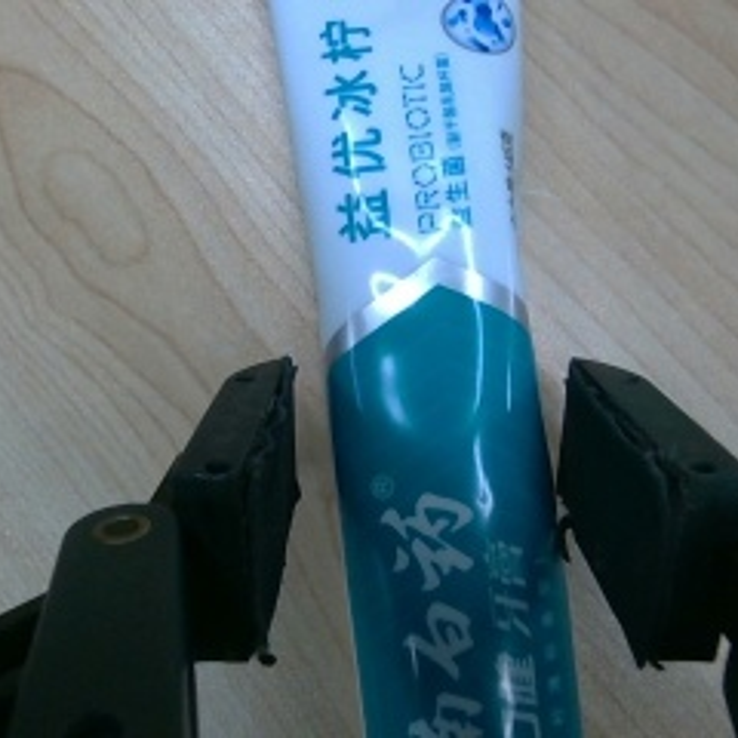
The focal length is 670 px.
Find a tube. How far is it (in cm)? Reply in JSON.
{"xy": [401, 69], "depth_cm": 10.5}
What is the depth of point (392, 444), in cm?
9.6
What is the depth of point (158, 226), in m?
0.118
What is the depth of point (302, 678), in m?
0.115
